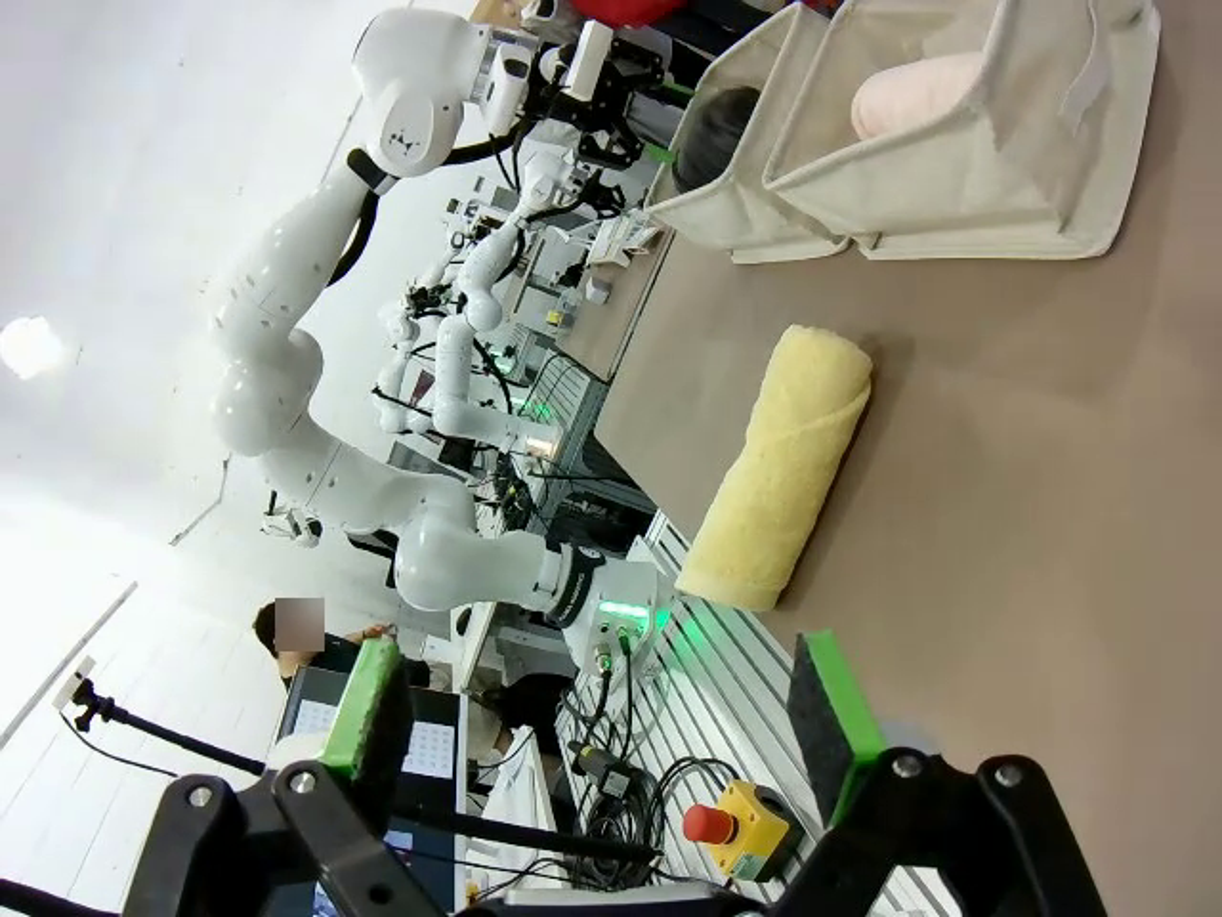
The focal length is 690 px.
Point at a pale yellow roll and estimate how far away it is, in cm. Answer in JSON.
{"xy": [766, 507], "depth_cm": 48.9}
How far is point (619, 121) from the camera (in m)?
0.640
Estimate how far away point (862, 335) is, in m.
0.539
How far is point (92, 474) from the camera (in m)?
3.846
